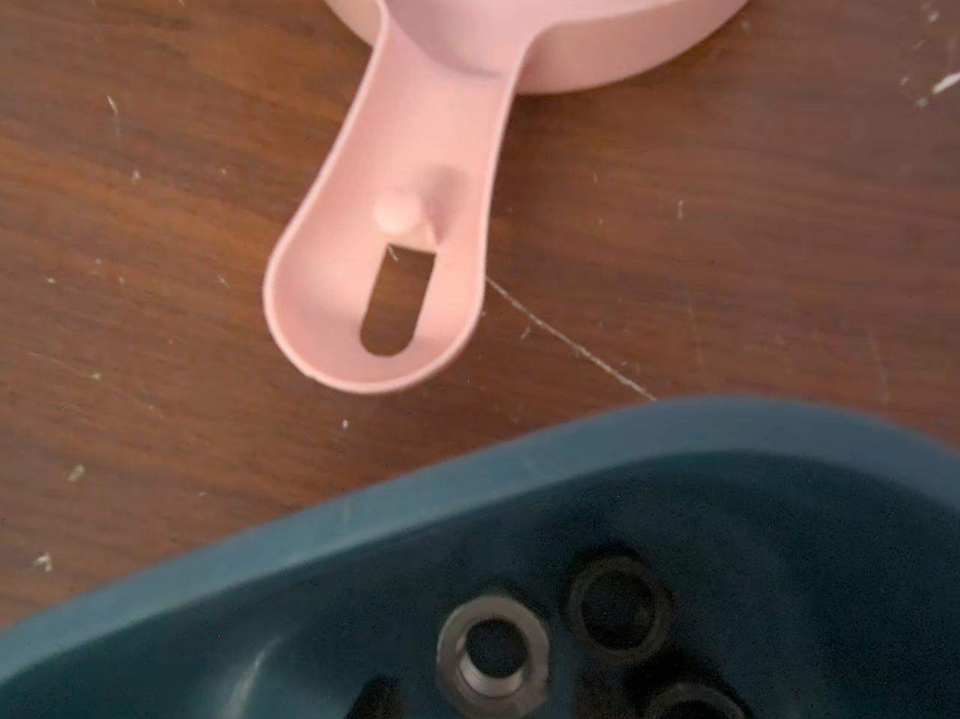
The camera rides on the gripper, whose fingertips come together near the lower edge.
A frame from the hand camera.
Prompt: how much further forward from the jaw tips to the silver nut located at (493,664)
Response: 1.7 cm

